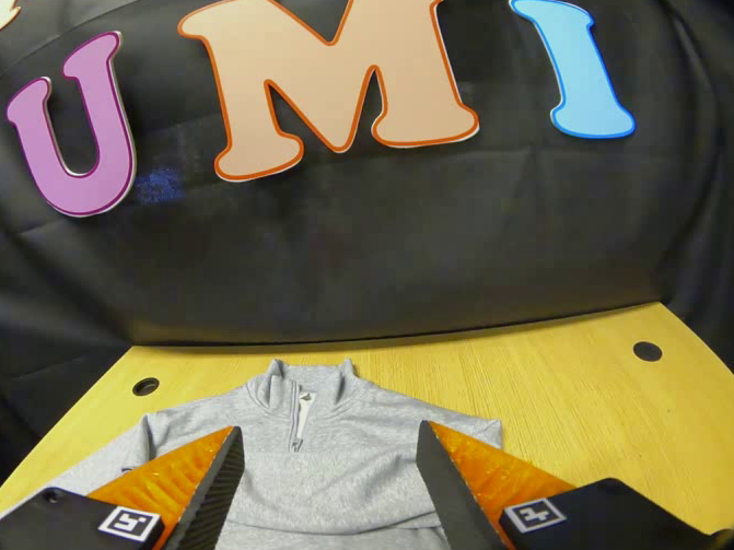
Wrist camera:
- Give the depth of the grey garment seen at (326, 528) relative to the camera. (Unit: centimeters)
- 24.9cm
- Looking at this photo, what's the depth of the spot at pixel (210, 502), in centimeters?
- 8.3cm
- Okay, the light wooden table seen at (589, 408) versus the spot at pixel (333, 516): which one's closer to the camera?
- the spot at pixel (333, 516)
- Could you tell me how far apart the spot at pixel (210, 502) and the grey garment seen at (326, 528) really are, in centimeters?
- 25.1cm
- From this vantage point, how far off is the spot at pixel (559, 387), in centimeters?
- 42.1cm
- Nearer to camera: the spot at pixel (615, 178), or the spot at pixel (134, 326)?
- the spot at pixel (615, 178)
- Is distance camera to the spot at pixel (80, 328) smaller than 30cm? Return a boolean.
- false
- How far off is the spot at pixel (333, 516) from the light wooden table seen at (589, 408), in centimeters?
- 35.2cm
